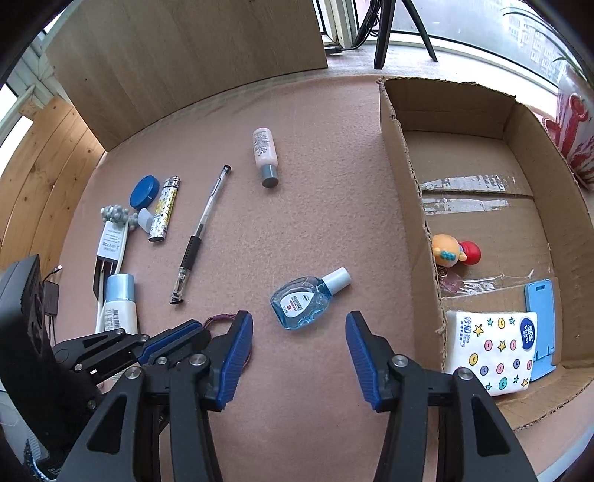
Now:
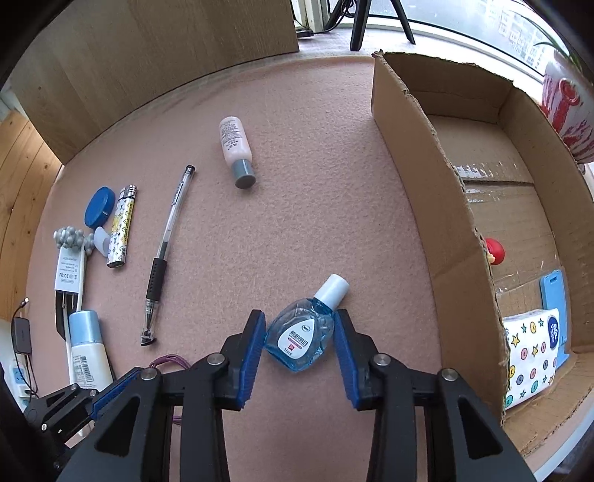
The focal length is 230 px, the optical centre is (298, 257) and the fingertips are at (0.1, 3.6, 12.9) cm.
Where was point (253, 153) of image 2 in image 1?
[279, 160]
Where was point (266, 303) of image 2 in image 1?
[275, 277]
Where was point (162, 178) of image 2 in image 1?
[203, 173]
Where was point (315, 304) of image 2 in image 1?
[319, 284]
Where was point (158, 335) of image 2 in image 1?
[186, 297]
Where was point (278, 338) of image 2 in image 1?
[282, 298]
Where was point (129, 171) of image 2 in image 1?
[173, 164]
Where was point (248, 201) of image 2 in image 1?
[271, 198]
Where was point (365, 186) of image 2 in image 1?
[366, 192]
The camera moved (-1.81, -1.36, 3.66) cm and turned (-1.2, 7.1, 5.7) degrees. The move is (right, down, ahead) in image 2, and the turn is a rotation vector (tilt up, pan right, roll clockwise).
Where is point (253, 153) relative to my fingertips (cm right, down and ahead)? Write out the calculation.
In image 1: (279, 160)
Lens distortion: too large to triangulate
Estimated depth ≈ 17.0 cm
Right of the camera ≈ -3.6 cm
Down from the camera ≈ -8.4 cm
From the fingertips = (right, down, depth) − fingertips = (-3.6, -8.4, 17.0) − (0.1, 3.6, 12.9) = (-3.7, -12.0, 4.1) cm
Is that point where the fingertips would close? no
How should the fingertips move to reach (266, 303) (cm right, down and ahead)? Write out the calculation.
In image 1: (275, 277)
Lens distortion: small
Corrected for the turn = (275, 277) rotated by (1.2, -7.1, -5.7) degrees = (248, 276)
Parallax in y = 276 − 303 = -27 px
Pixels from centre = 276 − 257 = 19 px
Depth = (focal length × move down − pixels from centre × move ahead) ÷ parallax = (230 × (-1.36) − 19 × 3.66) ÷ (-27) = (-312.8 − 69.54) ÷ (-27) = -382.34 ÷ (-27) = 14.2 cm
Right of the camera = (x − centre x) × depth ÷ focal length = (266 − 298) × 14.2 ÷ 230 = -2.0 cm
Down from the camera = (y − centre y) × depth ÷ focal length = (303 − 257) × 14.2 ÷ 230 = 2.8 cm
From the fingertips = (right, down, depth) − fingertips = (-2.0, 2.8, 14.2) − (0.1, 3.6, 12.9) = (-2.1, -0.8, 1.3) cm
Is that point where the fingertips would close? maybe
